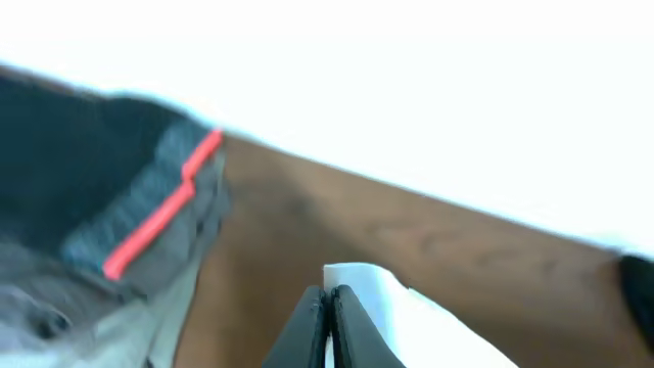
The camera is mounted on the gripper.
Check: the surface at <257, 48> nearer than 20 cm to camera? No
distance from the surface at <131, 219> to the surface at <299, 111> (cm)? They're about 25.3 cm apart.
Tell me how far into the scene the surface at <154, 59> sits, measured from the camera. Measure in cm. 41.5 cm from the camera.
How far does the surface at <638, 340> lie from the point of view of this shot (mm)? Roughly 551 mm.
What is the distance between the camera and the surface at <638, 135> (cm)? Roughly 43.2 cm from the viewpoint.
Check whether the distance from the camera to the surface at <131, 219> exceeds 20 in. No
